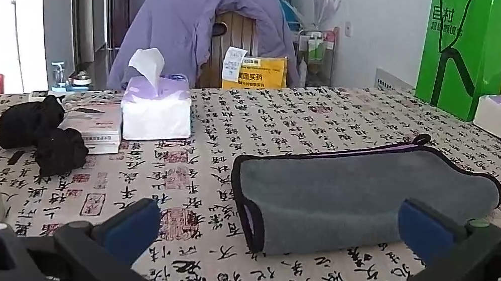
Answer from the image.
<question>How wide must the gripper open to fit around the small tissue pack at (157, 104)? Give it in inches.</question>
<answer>The breadth of the small tissue pack at (157, 104) is about 3.8 inches.</answer>
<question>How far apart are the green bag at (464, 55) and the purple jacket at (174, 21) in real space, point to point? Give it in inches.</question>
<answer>Between the green bag at (464, 55) and the purple jacket at (174, 21), the distance is 32.2 inches.</answer>
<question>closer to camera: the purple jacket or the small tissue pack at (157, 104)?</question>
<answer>Comparing how far the purple jacket and the small tissue pack at (157, 104) are from the camera, the nearer is the small tissue pack.</answer>
